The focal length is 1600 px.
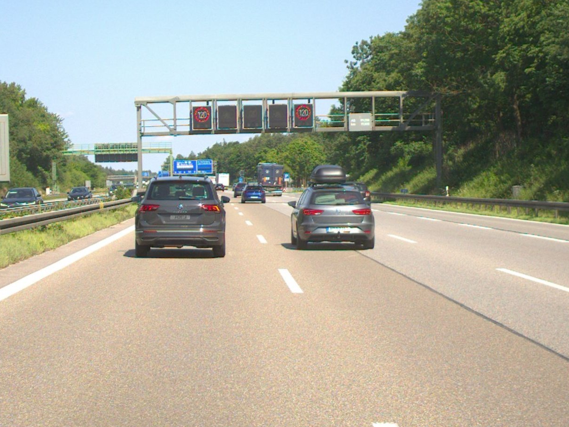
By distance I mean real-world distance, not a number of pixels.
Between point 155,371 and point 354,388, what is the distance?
1.87 metres

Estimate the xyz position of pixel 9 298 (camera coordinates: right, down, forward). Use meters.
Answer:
(-3.52, 1.08, 20.39)

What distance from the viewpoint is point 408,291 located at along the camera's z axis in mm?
22281

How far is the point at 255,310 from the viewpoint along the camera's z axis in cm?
1893

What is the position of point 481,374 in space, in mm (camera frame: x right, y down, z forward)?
(1555, 1264, 12705)

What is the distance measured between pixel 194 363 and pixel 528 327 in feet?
15.6

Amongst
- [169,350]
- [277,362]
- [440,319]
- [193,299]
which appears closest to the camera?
[277,362]

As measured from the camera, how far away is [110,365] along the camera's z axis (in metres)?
13.3

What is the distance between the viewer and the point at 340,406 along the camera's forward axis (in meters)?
11.0

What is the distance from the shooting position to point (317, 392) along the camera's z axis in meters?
11.7

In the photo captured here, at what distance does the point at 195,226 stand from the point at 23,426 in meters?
19.7

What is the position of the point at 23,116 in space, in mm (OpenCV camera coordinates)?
(-6579, -2427, 40107)

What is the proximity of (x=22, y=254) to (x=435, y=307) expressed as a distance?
11.4 meters

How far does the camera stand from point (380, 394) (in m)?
11.6

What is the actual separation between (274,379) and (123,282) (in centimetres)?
1178

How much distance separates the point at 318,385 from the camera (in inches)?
478

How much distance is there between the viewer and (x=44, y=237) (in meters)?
33.1

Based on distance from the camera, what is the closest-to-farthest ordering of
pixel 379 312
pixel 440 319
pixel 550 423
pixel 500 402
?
1. pixel 550 423
2. pixel 500 402
3. pixel 440 319
4. pixel 379 312

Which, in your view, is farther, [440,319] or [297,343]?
[440,319]

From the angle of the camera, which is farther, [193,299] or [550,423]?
[193,299]

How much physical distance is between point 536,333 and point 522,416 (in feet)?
19.4

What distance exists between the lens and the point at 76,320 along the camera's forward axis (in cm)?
1736

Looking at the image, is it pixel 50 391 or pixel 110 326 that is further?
pixel 110 326
